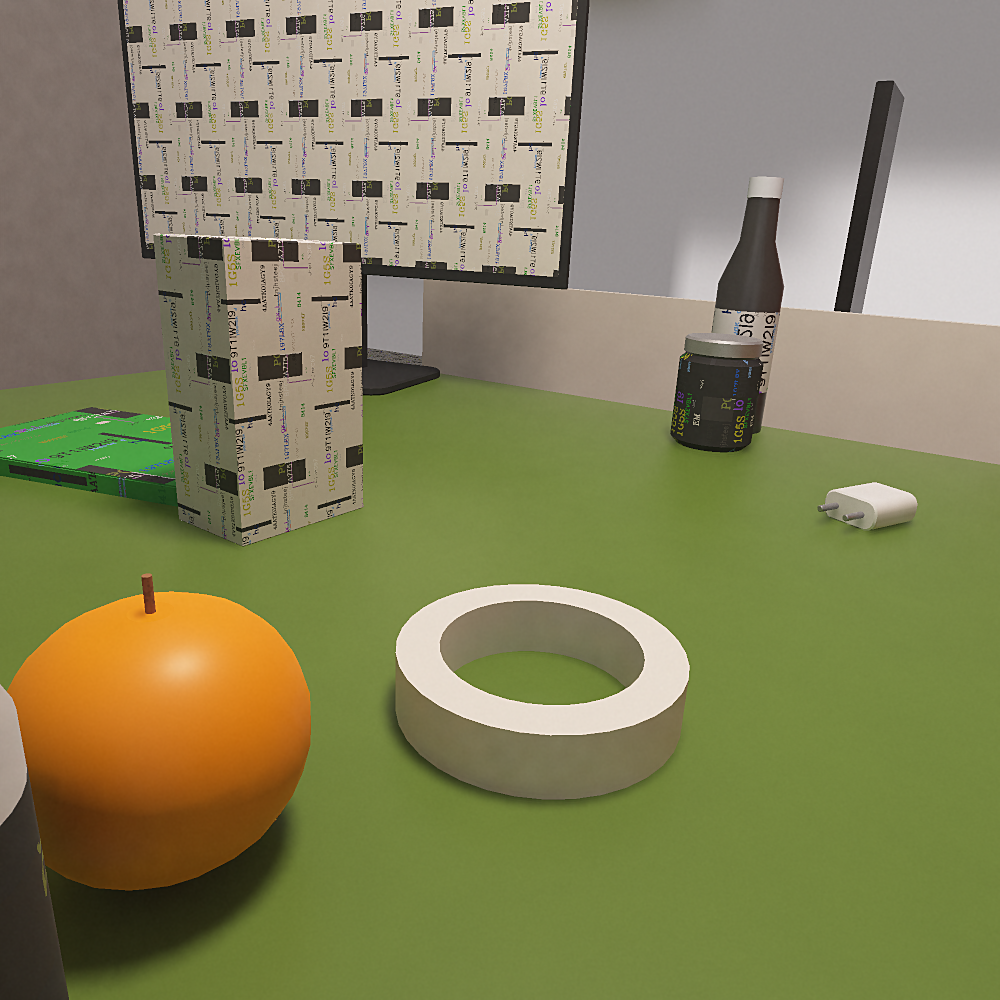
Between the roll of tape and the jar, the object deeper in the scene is the jar.
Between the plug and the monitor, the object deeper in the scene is the monitor.
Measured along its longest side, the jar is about 9.9 centimeters.
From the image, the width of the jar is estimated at 6.9 centimeters.
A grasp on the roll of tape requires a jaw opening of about 9.9 centimeters.
